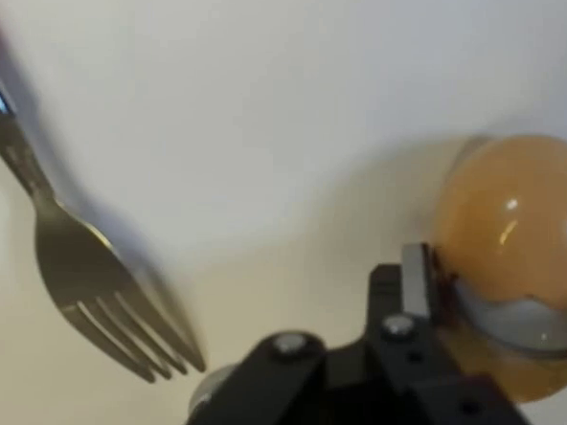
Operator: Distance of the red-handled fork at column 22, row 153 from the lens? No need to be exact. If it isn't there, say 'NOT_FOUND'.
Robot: The camera sees the red-handled fork at column 22, row 153 at a depth of 19 cm.
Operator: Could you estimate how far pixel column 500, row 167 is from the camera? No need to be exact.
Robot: The estimated depth of pixel column 500, row 167 from the camera is 15 cm.
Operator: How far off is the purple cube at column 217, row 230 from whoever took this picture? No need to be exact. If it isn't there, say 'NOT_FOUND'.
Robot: NOT_FOUND
